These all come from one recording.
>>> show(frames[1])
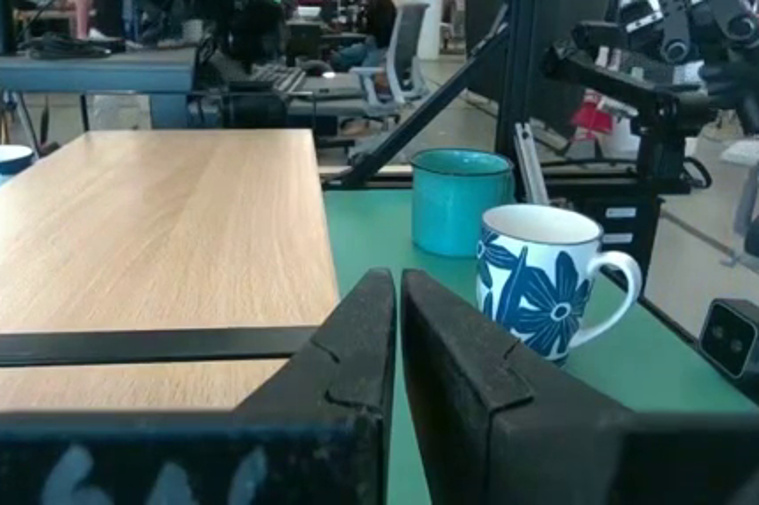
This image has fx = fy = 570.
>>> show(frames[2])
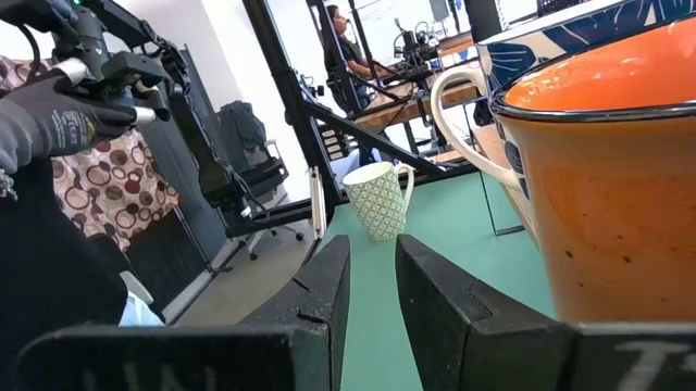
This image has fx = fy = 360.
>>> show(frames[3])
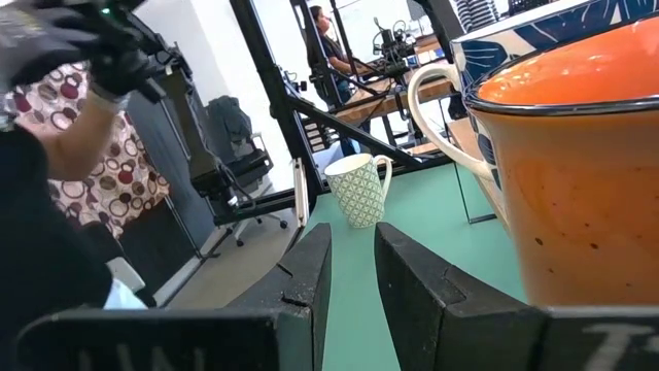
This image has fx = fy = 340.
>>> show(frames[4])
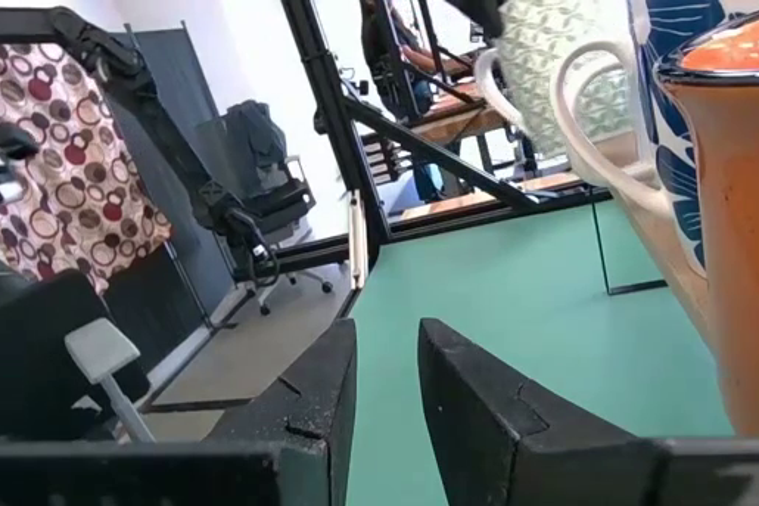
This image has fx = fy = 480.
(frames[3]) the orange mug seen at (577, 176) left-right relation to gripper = right
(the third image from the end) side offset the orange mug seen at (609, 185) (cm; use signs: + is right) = +4.2
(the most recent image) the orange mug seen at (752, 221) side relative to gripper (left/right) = right
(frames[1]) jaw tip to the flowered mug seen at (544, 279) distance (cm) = 29.7
